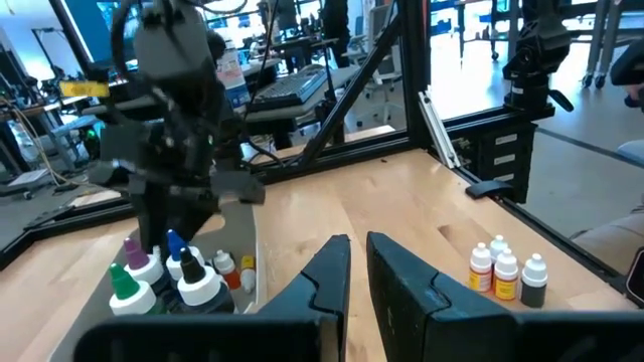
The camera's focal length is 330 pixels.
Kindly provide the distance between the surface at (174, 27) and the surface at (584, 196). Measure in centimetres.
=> 199.8 cm
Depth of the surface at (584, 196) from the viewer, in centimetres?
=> 163.9 cm
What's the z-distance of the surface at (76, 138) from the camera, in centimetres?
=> 367.3 cm
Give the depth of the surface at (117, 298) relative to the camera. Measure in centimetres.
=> 22.9 cm
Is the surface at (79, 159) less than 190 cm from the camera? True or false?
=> false
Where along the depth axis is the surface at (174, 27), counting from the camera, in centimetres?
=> 27.3 cm
